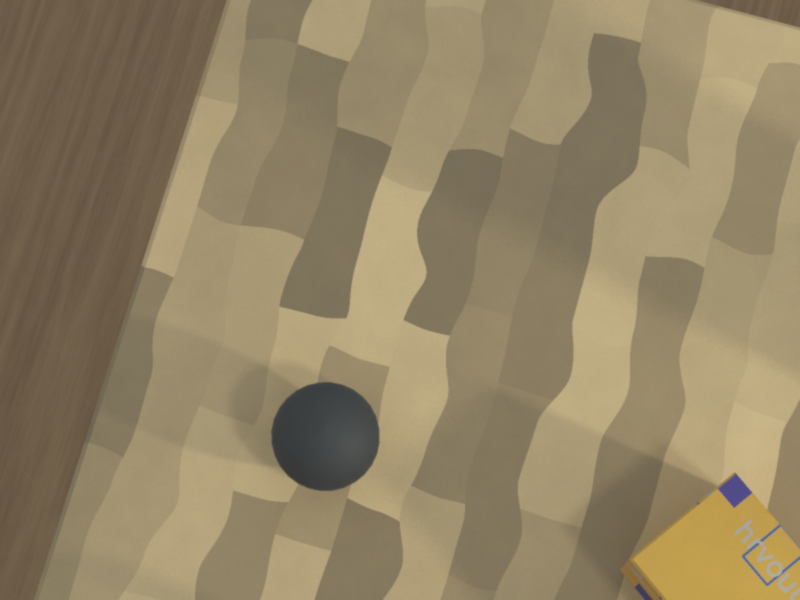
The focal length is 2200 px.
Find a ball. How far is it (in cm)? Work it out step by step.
Position in the image: (325, 436)
Opposite edges: (271, 436), (379, 436)
Apparent span = 379 − 271 = 108 px
True span ≈ 3.9 cm
Depth = focal length × true span / apparent span = 2200 × 3.9 / 108 = 79.4 cm
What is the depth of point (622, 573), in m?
0.812
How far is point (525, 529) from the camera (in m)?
0.816
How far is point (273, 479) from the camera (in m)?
0.821
